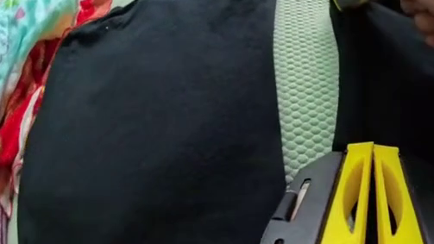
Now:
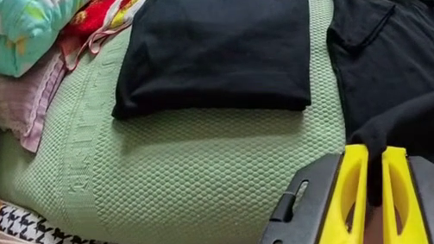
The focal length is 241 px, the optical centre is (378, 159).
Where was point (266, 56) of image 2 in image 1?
out of view
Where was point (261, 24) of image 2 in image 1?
[162, 180]
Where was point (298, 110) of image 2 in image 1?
out of view
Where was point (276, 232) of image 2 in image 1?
on the gripper
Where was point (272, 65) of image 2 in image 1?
out of view
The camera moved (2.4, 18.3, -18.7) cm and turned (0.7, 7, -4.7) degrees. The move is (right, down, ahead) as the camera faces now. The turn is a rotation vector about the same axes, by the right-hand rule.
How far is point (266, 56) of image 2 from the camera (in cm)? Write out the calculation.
Same point in image 1: out of view, so can't triangulate
Depth by eye ≈ 26.9 cm
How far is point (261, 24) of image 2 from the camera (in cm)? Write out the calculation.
Same point in image 1: (162, 180)
Lens distortion: too large to triangulate
Depth by eye ≈ 27.4 cm
